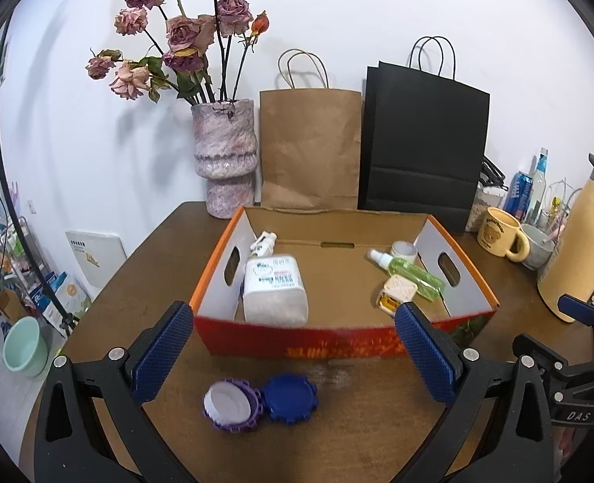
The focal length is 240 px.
Checking the white jar located at (404, 251) against the white pump bottle located at (274, 287), the one with less depth is the white pump bottle.
Checking the black bag located at (423, 149) against the green spray bottle located at (411, 272), the one with less depth is the green spray bottle.
Checking the purple toothed lid located at (255, 401) against the brown paper bag located at (310, 149), the one with less depth is the purple toothed lid.
Checking the small cream case located at (398, 291) against the open red-and-orange cardboard box located at (345, 342), the one with less depth is the open red-and-orange cardboard box.
Checking the surface at (113, 86) against the surface at (473, 166), the one with less depth is the surface at (113, 86).
Checking the surface at (364, 355) against the surface at (211, 192), the one with less depth is the surface at (364, 355).
Judging by eye, the surface at (250, 154) is 0.431 m from the camera.
The surface at (330, 215) has a depth from the camera of 0.378 m.
